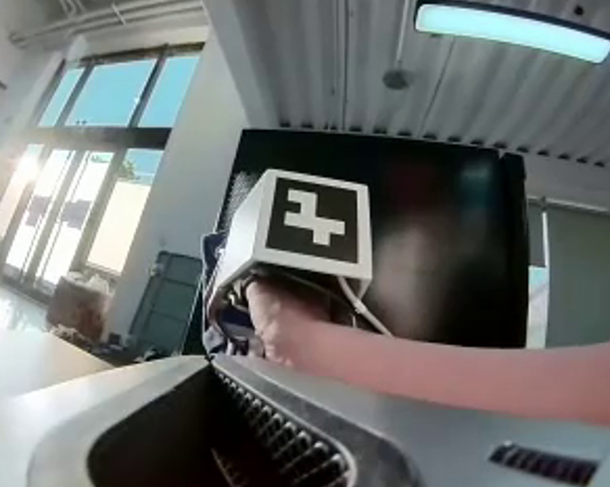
From the viewpoint of this photo, the fridge at x=441, y=239 is 37.2 centimeters away.
Of the spot at x=134, y=178 and the spot at x=425, y=159, the more remote from the camera is the spot at x=134, y=178.
The fridge at x=441, y=239 lies at a distance from the spot at x=320, y=42 of about 230.6 centimeters.
Seen from the camera, the spot at x=360, y=5 lies at a depth of 179.7 centimeters.
The distance separating the spot at x=178, y=314 and the spot at x=448, y=199 is roughly 295.7 centimeters.
Between the spot at x=320, y=42 and the spot at x=178, y=314, the object deeper in the scene is the spot at x=178, y=314.
Relative to the camera, the spot at x=448, y=199 sits at a depth of 38.4 centimeters.
